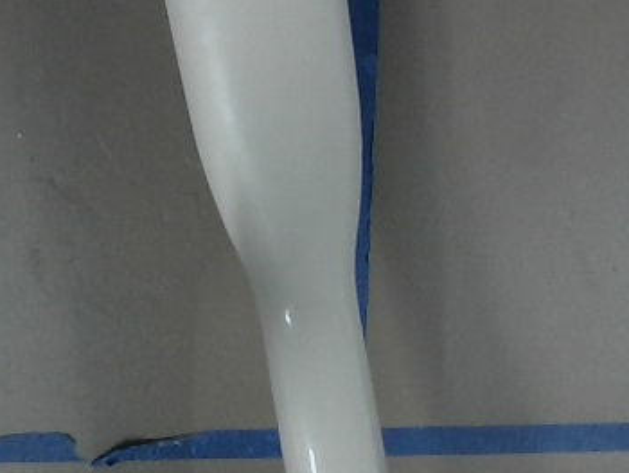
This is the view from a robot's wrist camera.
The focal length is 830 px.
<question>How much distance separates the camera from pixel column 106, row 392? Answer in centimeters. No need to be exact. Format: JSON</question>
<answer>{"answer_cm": 25}</answer>
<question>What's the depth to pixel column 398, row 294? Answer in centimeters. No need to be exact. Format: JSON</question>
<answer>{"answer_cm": 25}</answer>
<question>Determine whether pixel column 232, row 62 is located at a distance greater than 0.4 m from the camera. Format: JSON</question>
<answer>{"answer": false}</answer>
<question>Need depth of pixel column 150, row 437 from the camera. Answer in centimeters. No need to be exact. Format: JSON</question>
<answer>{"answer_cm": 25}</answer>
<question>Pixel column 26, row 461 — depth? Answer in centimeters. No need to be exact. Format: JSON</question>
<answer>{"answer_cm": 25}</answer>
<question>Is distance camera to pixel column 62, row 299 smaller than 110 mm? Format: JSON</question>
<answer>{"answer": false}</answer>
